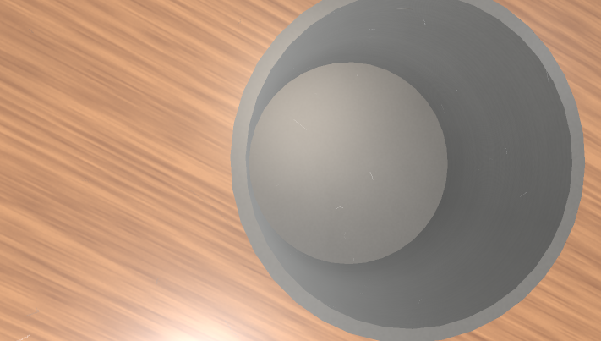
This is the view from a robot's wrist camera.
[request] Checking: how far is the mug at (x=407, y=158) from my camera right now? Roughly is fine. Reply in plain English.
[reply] It's about 7 inches away.
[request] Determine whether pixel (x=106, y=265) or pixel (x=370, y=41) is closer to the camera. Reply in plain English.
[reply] Pixel (x=370, y=41), I think.
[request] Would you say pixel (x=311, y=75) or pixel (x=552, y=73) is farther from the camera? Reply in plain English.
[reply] Farther: pixel (x=311, y=75)
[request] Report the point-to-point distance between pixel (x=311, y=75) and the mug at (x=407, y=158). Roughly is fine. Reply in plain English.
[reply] 2 inches or so.
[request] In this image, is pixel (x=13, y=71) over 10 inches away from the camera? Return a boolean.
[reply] False
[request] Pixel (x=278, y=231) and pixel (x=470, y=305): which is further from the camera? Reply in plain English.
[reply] Pixel (x=278, y=231) is the farther one.
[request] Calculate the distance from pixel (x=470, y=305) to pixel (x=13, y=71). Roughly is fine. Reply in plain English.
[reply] Approximately 6 inches.
